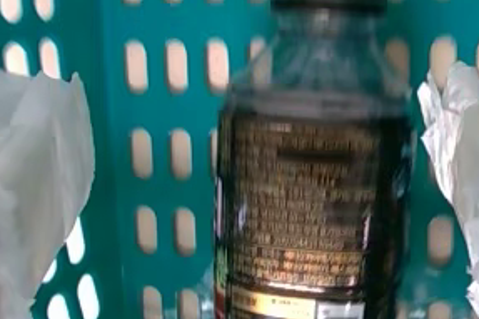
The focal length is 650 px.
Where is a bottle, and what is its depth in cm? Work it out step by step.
Position in the image: (316, 139)
Endpoints: (216, 202), (406, 212)
Span in pixels = √((406 − 216)² + (212 − 202)²) = 190 px
Physical span ≈ 6.4 cm
Distance from the camera = focal length × physical span / span in pixels = 650 × 6.4 / 190 = 21.9 cm
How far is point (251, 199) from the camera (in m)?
0.209
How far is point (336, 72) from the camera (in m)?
0.214
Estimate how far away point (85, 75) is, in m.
0.268
